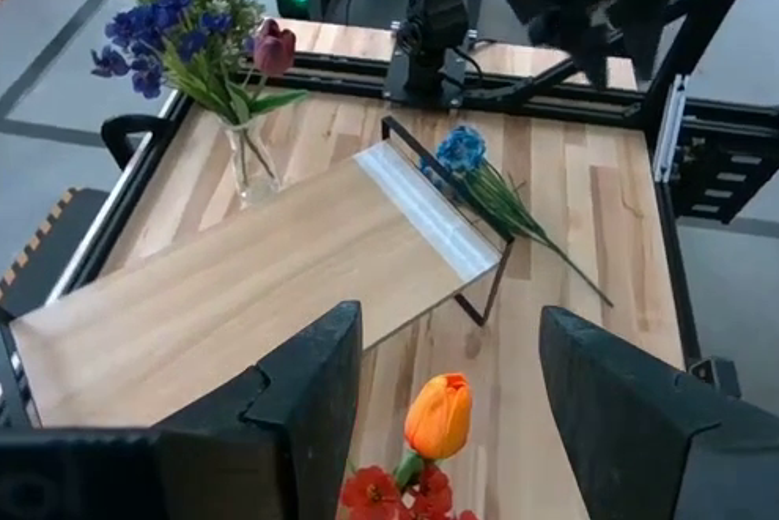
<question>If the orange bloom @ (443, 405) and the vase were lined up directly in front of the lens without changing how far each is from it, which would stay fully visible, the orange bloom or the vase?
[a] the orange bloom
[b] the vase</question>
<answer>a</answer>
<question>If I put my fingers on the right side of the vase, from the camera's view, are they between the vase and the orange bloom?
[a] no
[b] yes</question>
<answer>b</answer>
<question>Using a heat-style depth colormap where near is light and far is dark, would the vase or the orange bloom be the lighter patch? Pick the orange bloom or the vase.
[a] the vase
[b] the orange bloom</question>
<answer>b</answer>
<question>If the vase swapped spots with whatever lies at the centre of the frame, would the centre item head left or right?
[a] left
[b] right</question>
<answer>a</answer>
<question>Were the photo printed and hung upside down on a wall, which of the orange bloom or the vase would be seen nearer the floor?
[a] the vase
[b] the orange bloom</question>
<answer>a</answer>
